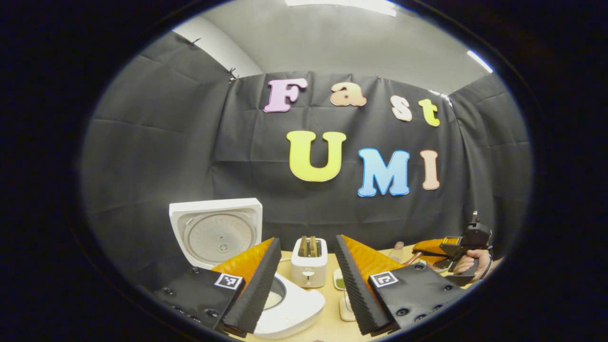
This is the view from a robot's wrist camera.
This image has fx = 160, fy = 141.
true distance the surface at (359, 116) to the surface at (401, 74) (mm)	2020
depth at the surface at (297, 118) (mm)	921
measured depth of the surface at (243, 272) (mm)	80
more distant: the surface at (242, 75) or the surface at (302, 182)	surface at (242, 75)
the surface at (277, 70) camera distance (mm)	2023
